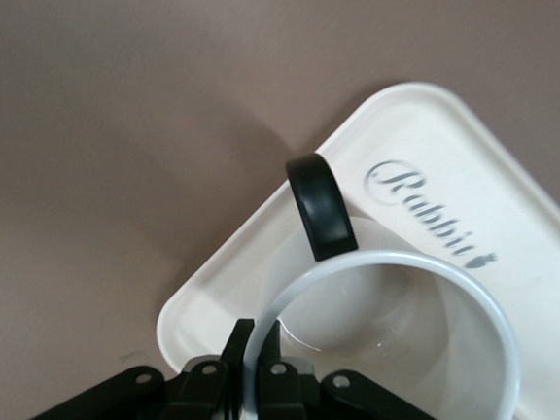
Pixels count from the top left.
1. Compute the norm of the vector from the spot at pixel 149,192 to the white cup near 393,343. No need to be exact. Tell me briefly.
Around 160 mm, point to point.
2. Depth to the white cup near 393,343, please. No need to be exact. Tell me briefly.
Approximately 199 mm.
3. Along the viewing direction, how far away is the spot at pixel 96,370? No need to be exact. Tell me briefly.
247 mm, roughly.
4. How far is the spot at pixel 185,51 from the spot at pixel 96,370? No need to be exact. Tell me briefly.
209 mm
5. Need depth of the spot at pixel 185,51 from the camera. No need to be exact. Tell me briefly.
Close to 200 mm.
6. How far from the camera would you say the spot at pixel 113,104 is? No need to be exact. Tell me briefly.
About 209 mm.
